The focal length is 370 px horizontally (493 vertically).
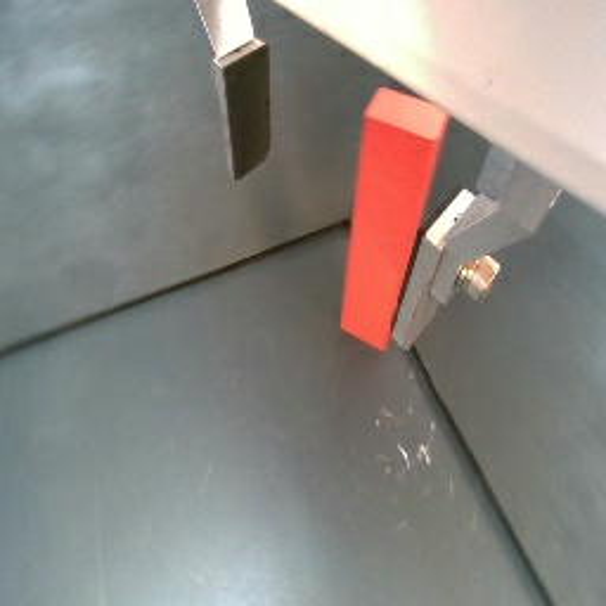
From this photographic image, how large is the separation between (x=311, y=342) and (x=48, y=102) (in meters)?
0.252

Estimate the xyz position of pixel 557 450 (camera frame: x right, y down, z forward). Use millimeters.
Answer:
(159, 66, 223)

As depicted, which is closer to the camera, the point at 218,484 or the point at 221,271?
the point at 218,484

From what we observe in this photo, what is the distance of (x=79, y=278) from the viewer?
30.9 cm

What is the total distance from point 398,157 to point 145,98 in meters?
0.219

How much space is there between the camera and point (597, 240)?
228 mm

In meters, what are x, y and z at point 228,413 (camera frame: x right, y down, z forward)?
(-0.051, 0.061, 0.281)

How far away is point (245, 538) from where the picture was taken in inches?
9.45

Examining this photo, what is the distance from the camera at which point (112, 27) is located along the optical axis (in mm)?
293

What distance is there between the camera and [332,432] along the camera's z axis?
0.897 ft

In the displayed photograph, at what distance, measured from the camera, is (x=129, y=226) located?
314 millimetres

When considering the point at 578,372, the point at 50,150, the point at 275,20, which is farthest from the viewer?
the point at 275,20

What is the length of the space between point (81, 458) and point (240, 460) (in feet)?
0.376

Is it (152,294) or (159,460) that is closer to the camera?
(159,460)

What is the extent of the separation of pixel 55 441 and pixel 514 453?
0.320 m

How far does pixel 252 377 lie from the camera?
29.5 centimetres

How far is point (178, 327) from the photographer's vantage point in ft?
1.042

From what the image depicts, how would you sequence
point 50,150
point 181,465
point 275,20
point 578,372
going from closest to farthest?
point 578,372 < point 181,465 < point 50,150 < point 275,20

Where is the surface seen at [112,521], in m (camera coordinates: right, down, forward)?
(-0.122, 0.108, 0.244)

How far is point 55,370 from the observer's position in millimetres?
298

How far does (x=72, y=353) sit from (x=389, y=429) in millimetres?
260

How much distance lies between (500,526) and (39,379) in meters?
0.351

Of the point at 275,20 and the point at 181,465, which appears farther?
the point at 275,20
